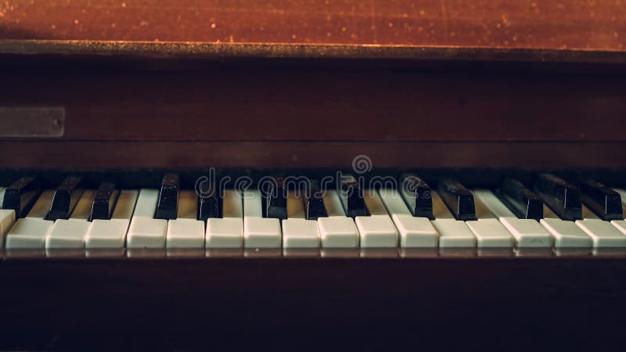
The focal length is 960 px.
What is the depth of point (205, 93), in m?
0.676
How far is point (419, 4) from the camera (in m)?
0.677
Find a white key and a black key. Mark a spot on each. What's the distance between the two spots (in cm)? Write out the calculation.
White key: at (513, 223), depth ≈ 62.3 cm
Black key: at (560, 196), depth ≈ 64.6 cm
Gap in the image plane ≈ 4.0 cm
Depth gap = 64.6 - 62.3 = 2.3 cm
Distance = sqrt(gap in the image plane^2 + depth gap^2) = sqrt(4.0^2 + 2.3^2) = 4.6 cm
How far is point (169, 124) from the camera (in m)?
0.677
